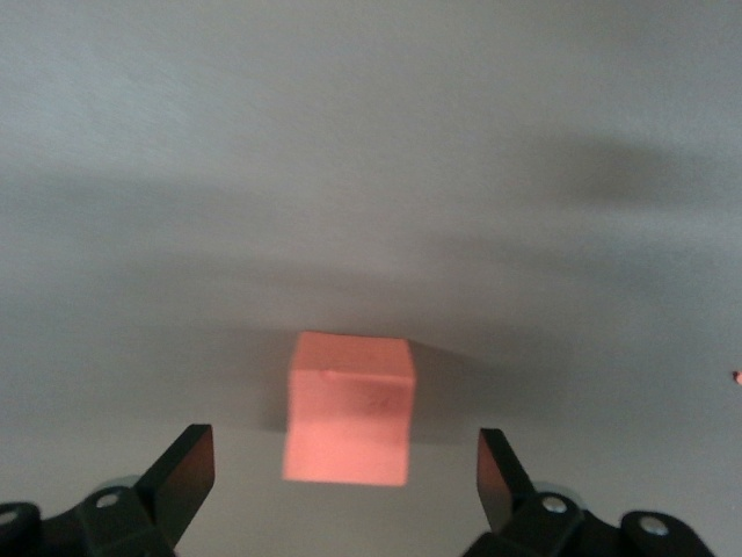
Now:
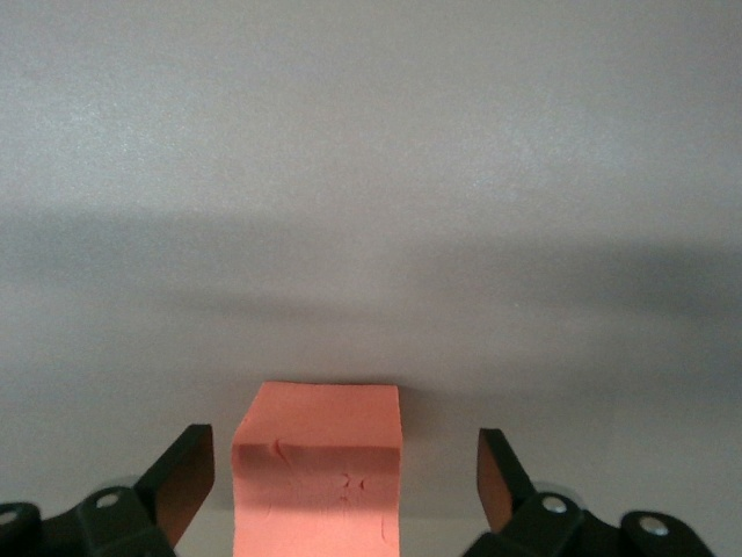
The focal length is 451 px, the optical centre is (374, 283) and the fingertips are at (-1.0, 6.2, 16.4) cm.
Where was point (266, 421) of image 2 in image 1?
[307, 360]
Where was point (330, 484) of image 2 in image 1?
[359, 403]
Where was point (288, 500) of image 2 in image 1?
[326, 414]
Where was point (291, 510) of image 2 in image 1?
[328, 421]
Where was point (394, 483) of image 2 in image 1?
[408, 407]
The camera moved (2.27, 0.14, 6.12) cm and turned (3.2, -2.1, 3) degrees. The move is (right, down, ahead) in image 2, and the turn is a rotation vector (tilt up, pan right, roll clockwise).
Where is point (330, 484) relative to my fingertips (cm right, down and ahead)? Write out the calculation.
Match in image 1: (359, 403)
Lens distortion: small
With the camera's turn undone = (359, 403) rotated by (-3.2, 2.1, -3) degrees = (382, 431)
Shift in y = 431 - 484 = -53 px
Pixels from centre = 431 - 283 = 148 px
Depth = (focal length * move down - pixels from centre * move ahead) / shift = (451 * 0.14 - 148 * 6.12) / (-53) = (63.14 - 905.76) / (-53) = -842.62 / (-53) = 15.9 cm
Right of the camera = (x - centre x) * depth / focal length = (330 - 374) * 15.9 / 451 = -1.6 cm
Down from the camera = (y - centre y) * depth / focal length = (484 - 283) * 15.9 / 451 = 7.1 cm
Offset = (right, down, depth) - fingertips = (-1.6, 7.1, 15.9) - (-1.0, 6.2, 16.4) = (-0.6, 0.9, -0.5) cm
Between the fingers? yes
